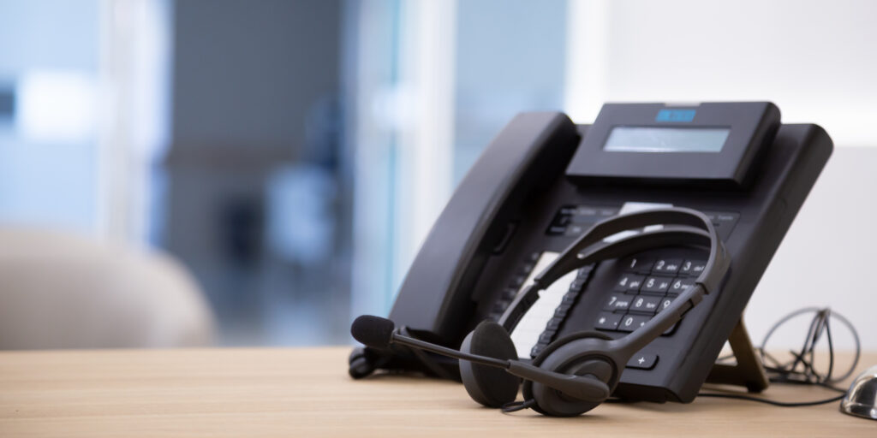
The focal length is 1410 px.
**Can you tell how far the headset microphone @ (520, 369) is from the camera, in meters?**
0.610

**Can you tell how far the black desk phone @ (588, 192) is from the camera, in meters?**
0.758

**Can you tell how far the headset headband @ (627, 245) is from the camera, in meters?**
0.702

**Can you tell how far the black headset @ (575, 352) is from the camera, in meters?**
0.624

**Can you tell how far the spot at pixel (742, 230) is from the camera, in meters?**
0.673

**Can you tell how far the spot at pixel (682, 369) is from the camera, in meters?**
0.640

